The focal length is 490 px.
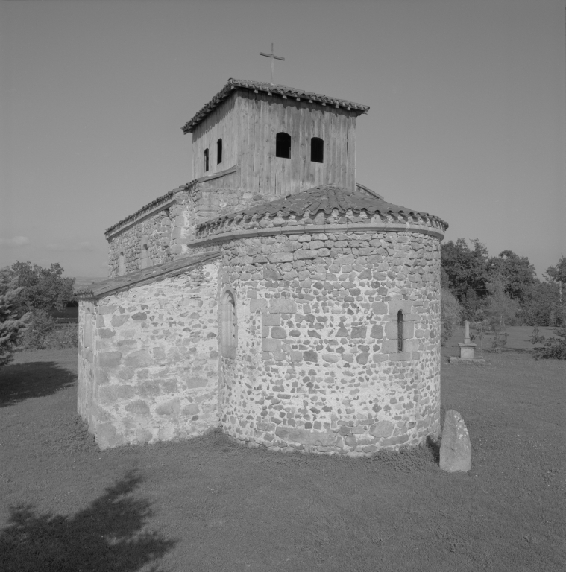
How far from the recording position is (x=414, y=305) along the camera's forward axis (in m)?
10.4

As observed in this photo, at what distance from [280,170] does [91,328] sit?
21.9 ft

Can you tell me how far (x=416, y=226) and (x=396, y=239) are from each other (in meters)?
0.58

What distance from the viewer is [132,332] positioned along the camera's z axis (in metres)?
10.6

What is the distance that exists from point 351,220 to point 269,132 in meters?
5.29

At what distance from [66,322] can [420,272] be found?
34.0m

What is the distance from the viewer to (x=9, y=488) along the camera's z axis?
8.47 m

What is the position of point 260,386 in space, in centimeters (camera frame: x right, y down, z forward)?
(-48, 215, 1043)

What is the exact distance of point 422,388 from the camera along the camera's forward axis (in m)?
10.6

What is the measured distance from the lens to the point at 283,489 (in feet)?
27.9

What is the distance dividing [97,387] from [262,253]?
4.50 metres

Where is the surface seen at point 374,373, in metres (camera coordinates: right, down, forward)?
(1.87, 1.78, 9.98)

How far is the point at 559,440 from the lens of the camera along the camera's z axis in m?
11.6

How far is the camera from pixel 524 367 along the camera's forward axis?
78.1 ft

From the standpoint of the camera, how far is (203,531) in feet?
23.5

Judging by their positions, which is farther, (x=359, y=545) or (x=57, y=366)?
(x=57, y=366)

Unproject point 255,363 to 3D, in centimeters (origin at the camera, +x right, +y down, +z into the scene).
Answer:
(-59, 167, 1050)

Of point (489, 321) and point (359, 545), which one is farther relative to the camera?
point (489, 321)

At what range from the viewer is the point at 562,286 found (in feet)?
146

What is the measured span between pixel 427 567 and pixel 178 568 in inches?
126

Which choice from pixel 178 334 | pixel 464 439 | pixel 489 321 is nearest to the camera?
pixel 464 439

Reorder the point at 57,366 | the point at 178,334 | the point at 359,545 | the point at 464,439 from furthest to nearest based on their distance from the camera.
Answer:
the point at 57,366 → the point at 178,334 → the point at 464,439 → the point at 359,545
